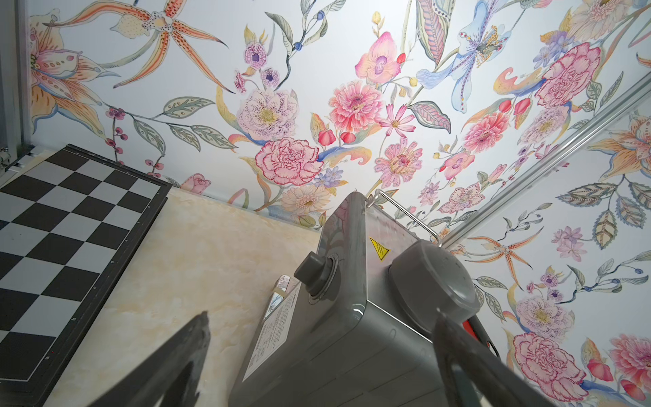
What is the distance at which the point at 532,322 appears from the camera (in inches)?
27.28

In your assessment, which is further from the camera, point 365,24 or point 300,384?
point 365,24

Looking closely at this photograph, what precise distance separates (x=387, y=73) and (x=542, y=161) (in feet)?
2.24

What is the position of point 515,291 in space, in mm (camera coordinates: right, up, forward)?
(632, -283, 743)

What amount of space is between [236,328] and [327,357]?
23.2 centimetres

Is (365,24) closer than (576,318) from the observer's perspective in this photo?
Yes

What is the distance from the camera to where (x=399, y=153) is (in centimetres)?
60.5

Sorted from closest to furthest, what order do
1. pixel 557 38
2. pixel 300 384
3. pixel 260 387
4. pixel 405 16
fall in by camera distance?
pixel 300 384 < pixel 260 387 < pixel 405 16 < pixel 557 38

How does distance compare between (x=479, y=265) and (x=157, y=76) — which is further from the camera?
(x=479, y=265)

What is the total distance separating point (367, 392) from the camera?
0.22 meters

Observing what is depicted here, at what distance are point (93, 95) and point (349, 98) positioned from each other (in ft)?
1.47

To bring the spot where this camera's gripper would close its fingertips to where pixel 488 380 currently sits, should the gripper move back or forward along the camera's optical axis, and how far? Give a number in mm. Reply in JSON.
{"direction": "back", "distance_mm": 28}

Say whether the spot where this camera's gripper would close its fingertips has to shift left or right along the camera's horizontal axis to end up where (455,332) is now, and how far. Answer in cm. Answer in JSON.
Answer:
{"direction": "right", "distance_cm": 4.9}

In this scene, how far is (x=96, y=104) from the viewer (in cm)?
38.6

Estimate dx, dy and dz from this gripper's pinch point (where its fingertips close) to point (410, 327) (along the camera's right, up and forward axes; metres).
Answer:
(0.075, -0.053, 0.100)

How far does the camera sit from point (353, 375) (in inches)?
8.35

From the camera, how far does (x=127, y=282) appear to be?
0.33 metres

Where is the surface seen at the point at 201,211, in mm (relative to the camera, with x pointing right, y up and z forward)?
(-258, -26, 488)

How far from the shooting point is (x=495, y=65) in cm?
50.9

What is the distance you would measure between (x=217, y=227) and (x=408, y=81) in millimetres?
499

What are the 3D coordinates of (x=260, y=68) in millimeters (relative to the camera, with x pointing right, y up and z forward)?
(-111, 218, 407)

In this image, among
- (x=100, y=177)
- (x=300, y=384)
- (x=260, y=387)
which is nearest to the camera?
(x=300, y=384)

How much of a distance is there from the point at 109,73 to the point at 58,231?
238 mm

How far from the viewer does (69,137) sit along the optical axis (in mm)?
408

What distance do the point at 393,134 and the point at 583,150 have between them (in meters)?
0.66

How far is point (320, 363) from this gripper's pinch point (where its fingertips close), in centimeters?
14.8

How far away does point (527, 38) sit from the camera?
487 mm
